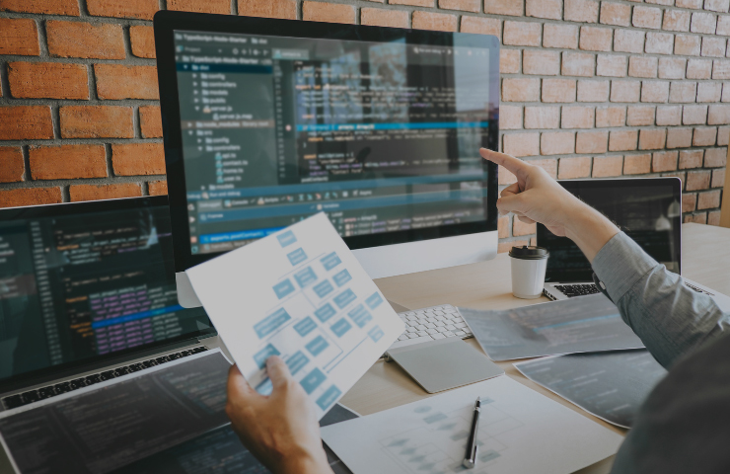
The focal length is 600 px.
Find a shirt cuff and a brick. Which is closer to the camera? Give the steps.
Shirt cuff: at (621, 265), depth ≈ 93.7 cm
Brick: at (47, 80), depth ≈ 126.4 cm
Depths: 93.7 < 126.4
Closer: shirt cuff
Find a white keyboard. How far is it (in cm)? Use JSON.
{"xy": [431, 325], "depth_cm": 110.0}
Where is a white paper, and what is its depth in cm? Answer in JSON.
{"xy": [299, 308], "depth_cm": 79.0}
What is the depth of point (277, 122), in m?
0.960
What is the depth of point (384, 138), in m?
1.043
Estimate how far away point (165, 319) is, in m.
1.019
